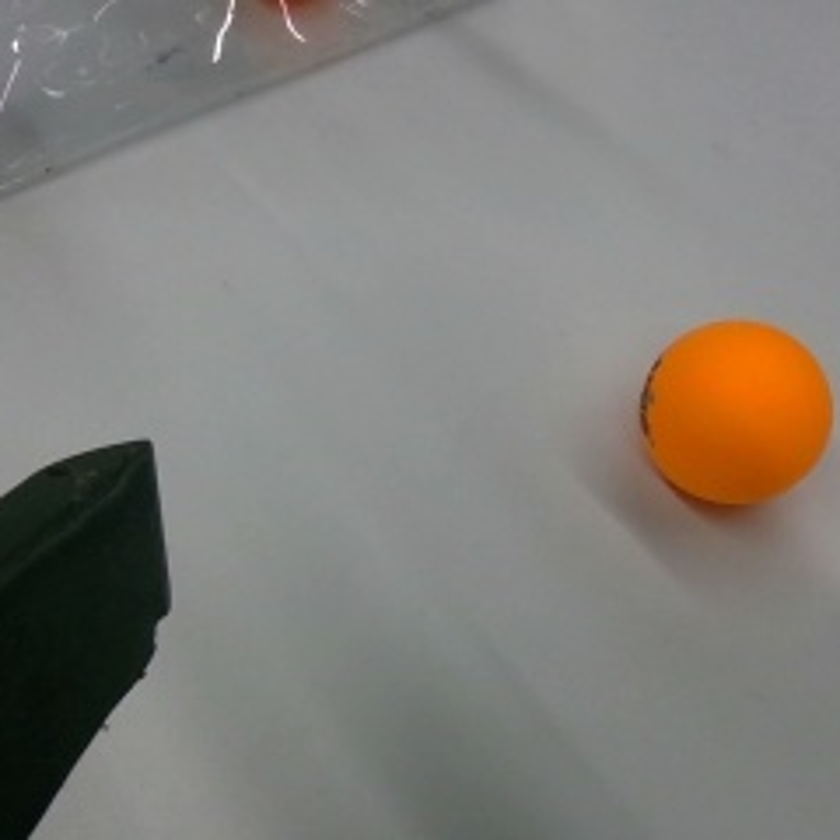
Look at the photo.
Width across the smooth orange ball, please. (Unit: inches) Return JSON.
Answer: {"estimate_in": 1.5}
